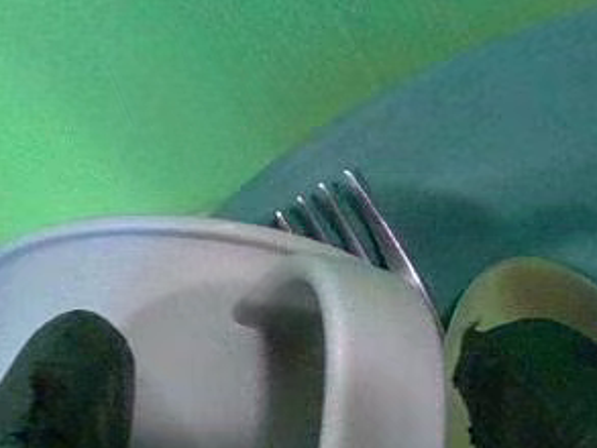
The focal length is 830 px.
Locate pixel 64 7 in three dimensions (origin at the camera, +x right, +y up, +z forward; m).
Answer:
(-0.077, 0.071, 0.273)

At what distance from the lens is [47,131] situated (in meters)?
0.324

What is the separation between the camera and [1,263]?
0.441 ft

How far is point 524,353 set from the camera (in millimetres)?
84

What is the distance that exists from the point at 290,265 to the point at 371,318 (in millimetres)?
16

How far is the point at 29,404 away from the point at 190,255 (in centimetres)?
4.3

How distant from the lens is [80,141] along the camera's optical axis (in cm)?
32.5

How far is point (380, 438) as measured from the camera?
8.3cm

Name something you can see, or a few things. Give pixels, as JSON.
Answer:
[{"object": "fork", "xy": [353, 216]}]

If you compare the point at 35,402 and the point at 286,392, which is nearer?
the point at 35,402

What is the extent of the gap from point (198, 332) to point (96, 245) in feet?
0.082

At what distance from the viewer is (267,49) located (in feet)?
0.888

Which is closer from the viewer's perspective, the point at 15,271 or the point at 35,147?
the point at 15,271

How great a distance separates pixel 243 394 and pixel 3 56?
234mm

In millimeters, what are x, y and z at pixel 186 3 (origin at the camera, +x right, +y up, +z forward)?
(-35, 69, 263)

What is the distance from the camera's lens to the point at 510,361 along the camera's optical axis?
0.084 meters

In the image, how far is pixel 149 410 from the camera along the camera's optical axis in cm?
10.5

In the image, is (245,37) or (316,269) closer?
(316,269)
